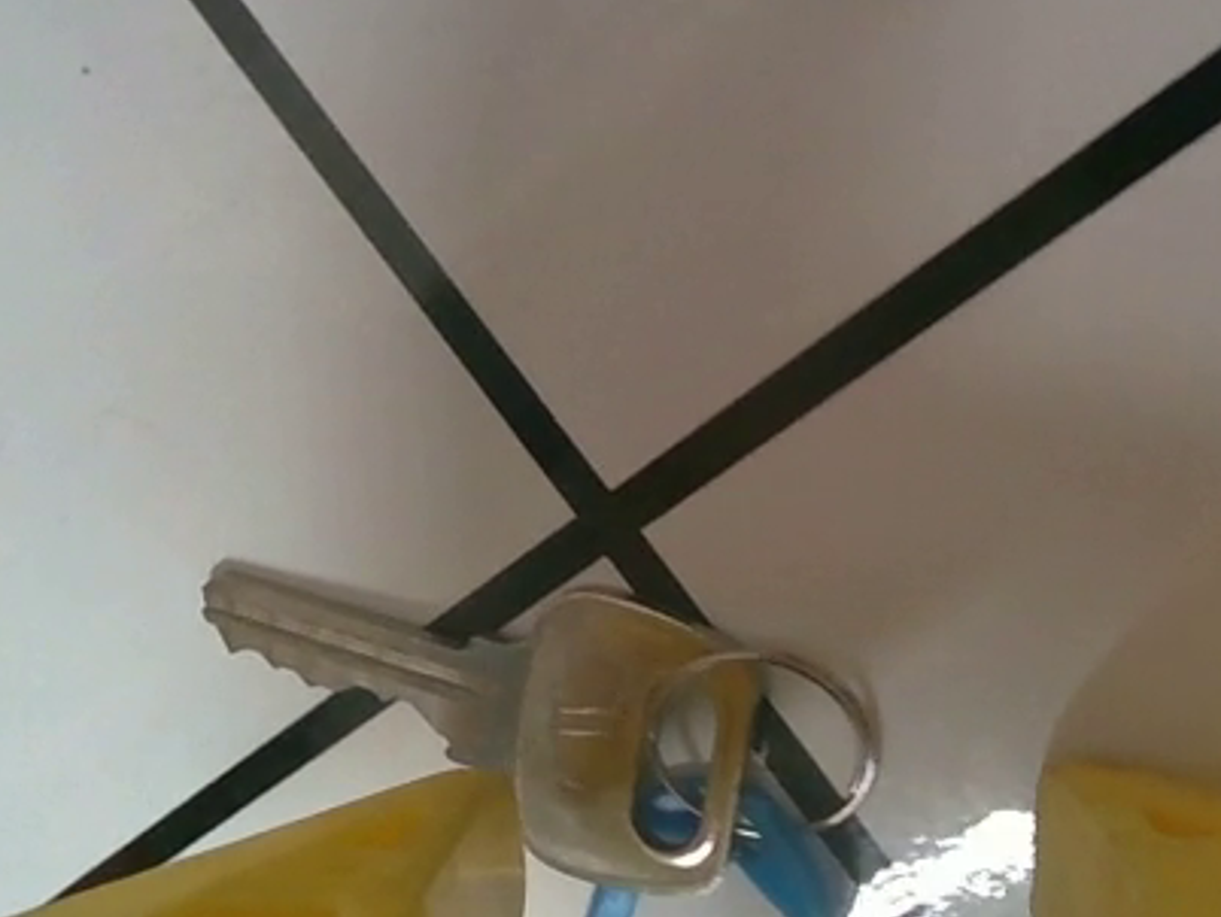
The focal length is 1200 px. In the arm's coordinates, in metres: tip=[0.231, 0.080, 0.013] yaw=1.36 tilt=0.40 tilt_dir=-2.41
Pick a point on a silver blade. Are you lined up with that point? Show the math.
Silver blade: at (302, 627)
Spot straight below the gripper: (788, 802)
Gap right in the picture ≈ -0.046 m
Gap up in the picture ≈ 0.010 m
Picture right, in the arm's axes = (cos(yaw), sin(yaw)) = (cos(1.36), sin(1.36)) = (0.209, 0.978)
Picture up, in the arm's axes = (-sin(yaw), cos(yaw)) = (-0.978, 0.209)
Move = gap right × picture right + gap up × picture up = -0.046 × (0.209, 0.978) + 0.010 × (-0.978, 0.209) = (-0.019, -0.043) m
Target = tip + move = (0.231, 0.080) + (-0.019, -0.043) = (0.212, 0.037) m
Distance to move = √((-0.019)² + (-0.043)²) = 0.047 m
Lined up (within 0.02 m)? 0.047 ≥ 0.02, so no
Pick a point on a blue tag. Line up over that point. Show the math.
Blue tag: at (788, 863)
Spot straight below the gripper: (788, 802)
Gap right in the picture ≈ -0.001 m
Gap up in the picture ≈ -0.006 m
Picture right, in the arm's axes = (cos(yaw), sin(yaw)) = (cos(1.36), sin(1.36)) = (0.209, 0.978)
Picture up, in the arm's axes = (-sin(yaw), cos(yaw)) = (-0.978, 0.209)
Move = gap right × picture right + gap up × picture up = -0.001 × (0.209, 0.978) + (-0.006) × (-0.978, 0.209) = (0.006, -0.002) m
Target = tip + move = (0.231, 0.080) + (0.006, -0.002) = (0.237, 0.078) m
Distance to move = √(0.006² + (-0.002)²) = 0.006 m
Already lined up (within 0.02 m)? 0.006 < 0.02, so yes
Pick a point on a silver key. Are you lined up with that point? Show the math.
Silver key: at (551, 705)
Spot straight below the gripper: (788, 802)
Gap right in the picture ≈ -0.019 m
Gap up in the picture ≈ 0.007 m
Picture right, in the arm's axes = (cos(yaw), sin(yaw)) = (cos(1.36), sin(1.36)) = (0.209, 0.978)
Picture up, in the arm's axes = (-sin(yaw), cos(yaw)) = (-0.978, 0.209)
Move = gap right × picture right + gap up × picture up = -0.019 × (0.209, 0.978) + 0.007 × (-0.978, 0.209) = (-0.011, -0.017) m
Target = tip + move = (0.231, 0.080) + (-0.011, -0.017) = (0.220, 0.063) m
Distance to move = √((-0.011)² + (-0.017)²) = 0.02025 m
Lined up (within 0.02 m)? 0.02025 ≥ 0.02, so no
